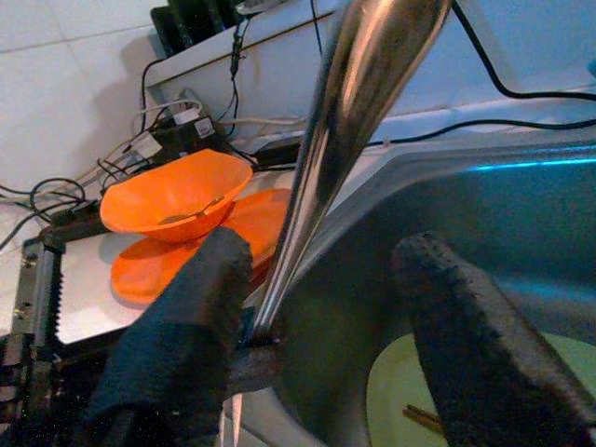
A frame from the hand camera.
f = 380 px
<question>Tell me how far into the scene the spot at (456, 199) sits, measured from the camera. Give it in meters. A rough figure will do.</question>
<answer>~0.42 meters.</answer>
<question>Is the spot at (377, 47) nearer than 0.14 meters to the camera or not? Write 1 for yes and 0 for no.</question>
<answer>1</answer>
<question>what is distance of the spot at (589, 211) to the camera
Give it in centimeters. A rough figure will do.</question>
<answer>~36 centimeters.</answer>
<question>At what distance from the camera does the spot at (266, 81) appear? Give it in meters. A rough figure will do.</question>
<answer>~0.65 meters.</answer>
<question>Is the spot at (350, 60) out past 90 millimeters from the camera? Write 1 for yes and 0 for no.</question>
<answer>0</answer>
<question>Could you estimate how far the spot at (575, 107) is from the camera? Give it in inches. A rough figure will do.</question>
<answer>~16 inches.</answer>
